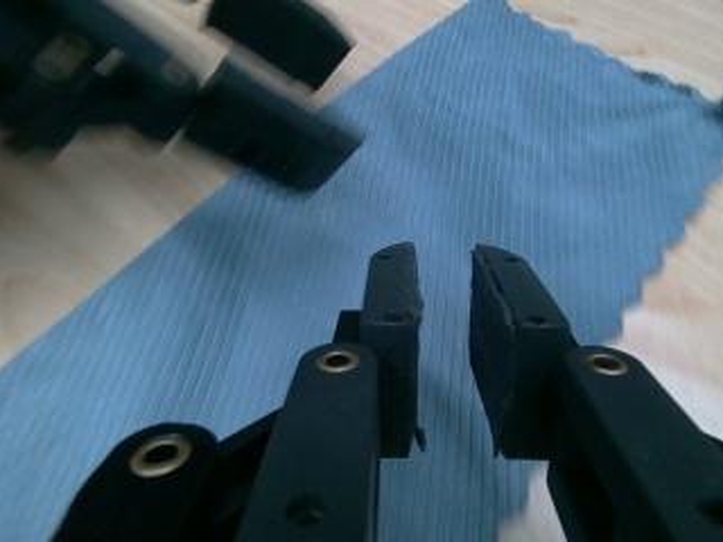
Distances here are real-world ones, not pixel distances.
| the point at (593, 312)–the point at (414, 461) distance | 6.5cm. |
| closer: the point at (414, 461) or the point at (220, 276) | The point at (414, 461). |
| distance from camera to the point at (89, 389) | 13.4cm. |
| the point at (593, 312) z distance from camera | 13.5cm. |
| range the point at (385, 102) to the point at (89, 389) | 13.3cm. |
